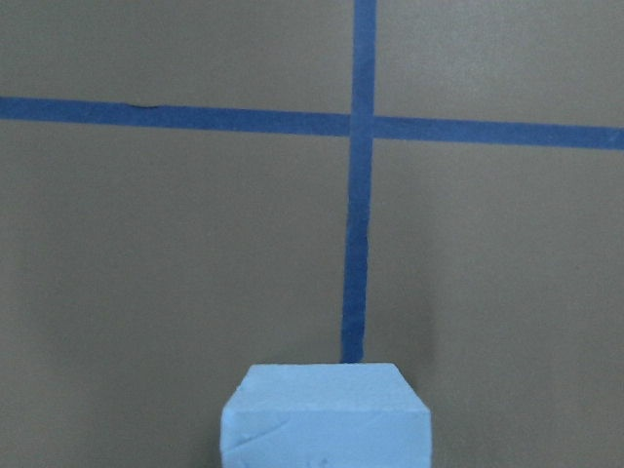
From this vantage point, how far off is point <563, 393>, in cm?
19.0cm
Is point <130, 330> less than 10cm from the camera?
No
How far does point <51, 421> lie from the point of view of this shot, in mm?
189mm
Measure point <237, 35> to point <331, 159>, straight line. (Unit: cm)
6.9cm
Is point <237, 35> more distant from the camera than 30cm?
No
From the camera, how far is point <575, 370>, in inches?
7.5in
